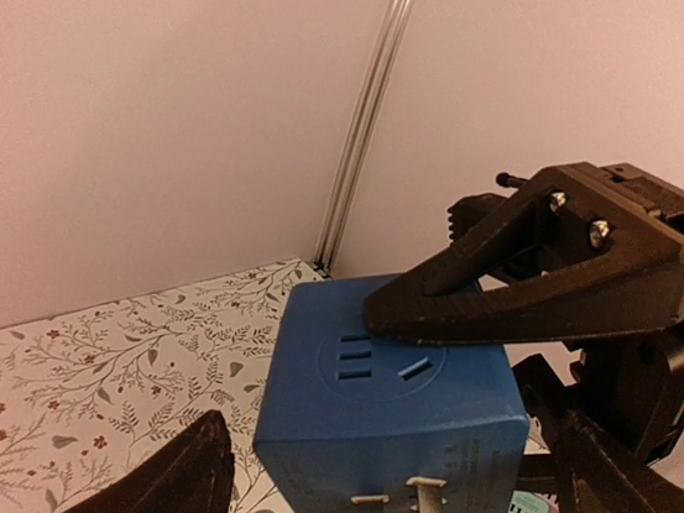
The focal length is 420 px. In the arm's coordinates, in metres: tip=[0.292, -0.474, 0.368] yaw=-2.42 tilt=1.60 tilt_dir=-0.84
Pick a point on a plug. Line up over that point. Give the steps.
Plug: pixel (380, 430)
Spot straight below the gripper: (393, 441)
Error right in the picture ≈ -0.008 m
Error up in the picture ≈ -0.010 m (measured in the arm's xy plane; from this camera angle, the point appears above the landing spot)
Picture right, in the arm's axes = (cos(yaw), sin(yaw)) = (cos(-2.42), sin(-2.42)) = (-0.751, -0.661)
Picture up, in the arm's axes = (-sin(yaw), cos(yaw)) = (0.661, -0.751)
Move = error right × picture right + error up × picture up = -0.008 × (-0.751, -0.661) + (-0.010) × (0.661, -0.751) = (-0.001, 0.013) m
Goal = tip + move = (0.292, -0.474) + (-0.001, 0.013) = (0.291, -0.461) m
Length of the move = √((-0.001)² + 0.013²) = 0.013 m
Lined up already (within 0.02 m)? 0.013 < 0.02, so yes
